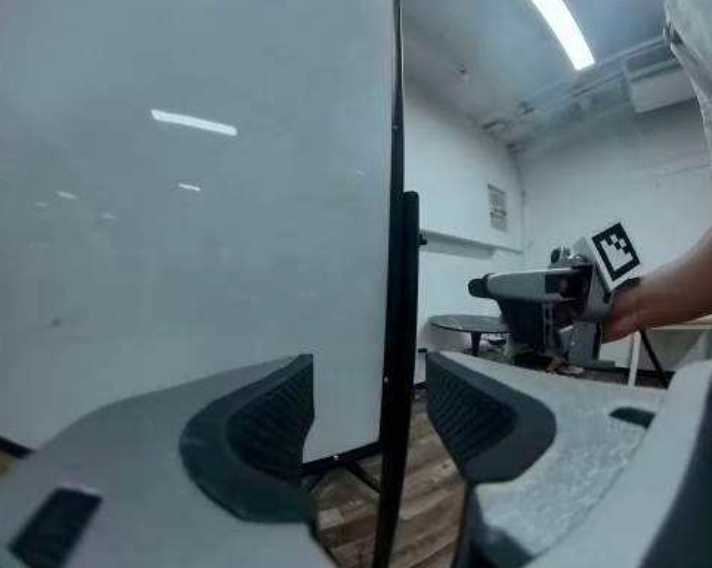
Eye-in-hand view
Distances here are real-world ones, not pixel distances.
how far the point at x=347, y=96 from the point at x=440, y=47

2292 mm

depth of the point at x=347, y=96

214 mm

Not the pixel distance, the real one: how far is the point at x=282, y=205 from the point at x=573, y=176?

3640 mm

Is the distance from the camera to the point at x=454, y=227 smaller than the distance from the camera to the point at x=331, y=357? Reply YES or NO.

NO

Do you think the point at x=573, y=176 or the point at x=440, y=47 is closer to the camera?

the point at x=440, y=47

Can you measure the point at x=454, y=227 to the point at x=331, y=357?

2156 mm

How far back from the lens is the point at x=408, y=292?

268 mm

